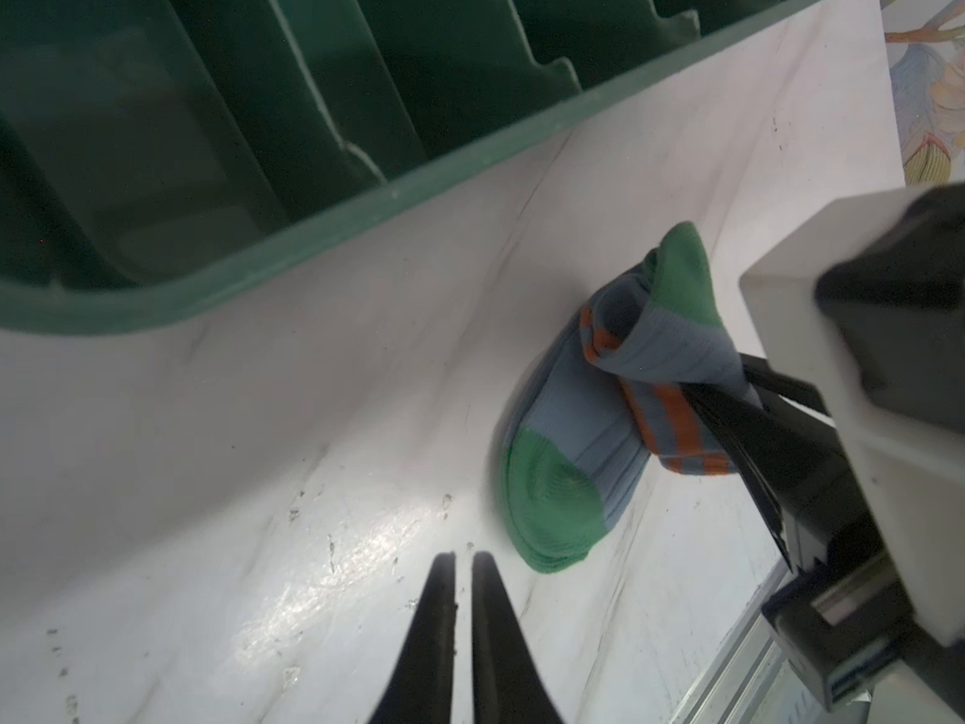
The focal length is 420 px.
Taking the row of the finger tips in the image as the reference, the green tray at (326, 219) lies above it.
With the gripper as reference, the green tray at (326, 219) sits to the left.
